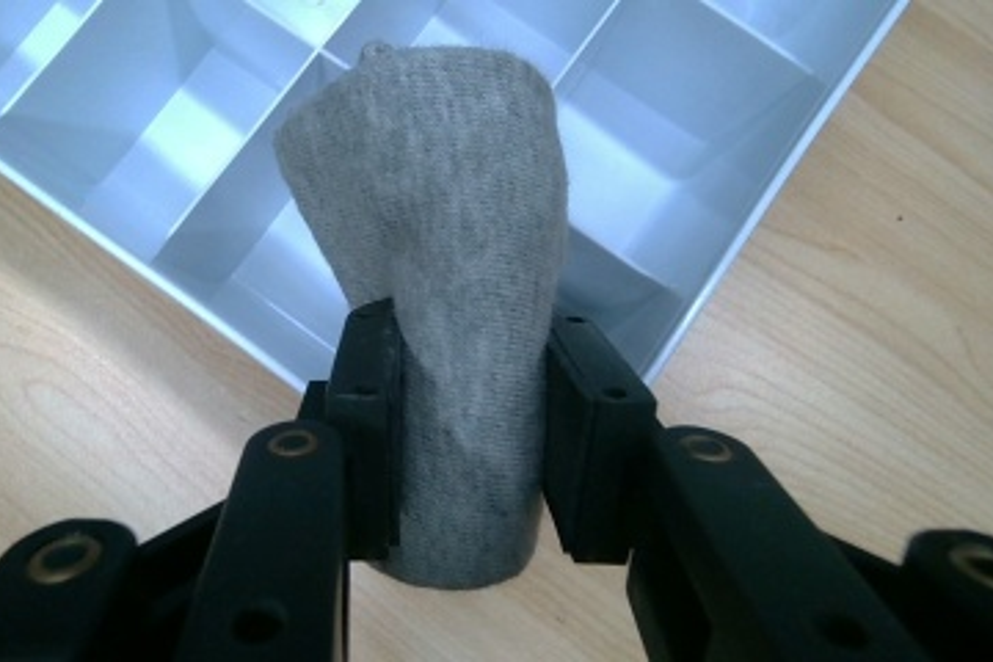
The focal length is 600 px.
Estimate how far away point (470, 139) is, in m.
0.082
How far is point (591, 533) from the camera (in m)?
0.080
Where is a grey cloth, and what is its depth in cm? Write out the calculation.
Position in the image: (423, 153)
Endpoints: (396, 51), (526, 564)
Size in the image = √((526 − 396)² + (564 − 51)²) = 529 px
True size ≈ 7.7 cm
Depth = focal length × true size / size in the image = 600 × 7.7 / 529 = 8.7 cm
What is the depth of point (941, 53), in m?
0.236
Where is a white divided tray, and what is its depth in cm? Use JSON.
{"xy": [122, 100], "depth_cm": 20.7}
